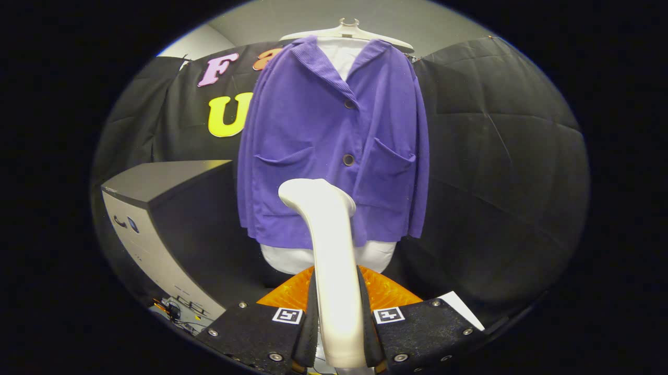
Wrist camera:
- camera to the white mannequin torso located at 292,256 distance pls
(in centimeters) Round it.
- 37 centimeters
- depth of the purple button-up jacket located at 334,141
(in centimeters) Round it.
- 31 centimeters
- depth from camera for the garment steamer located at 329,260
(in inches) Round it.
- 5 inches
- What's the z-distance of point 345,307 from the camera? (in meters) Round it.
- 0.09 meters
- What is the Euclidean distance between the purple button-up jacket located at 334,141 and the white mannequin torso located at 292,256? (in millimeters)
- 311 millimeters
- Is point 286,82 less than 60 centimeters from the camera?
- yes
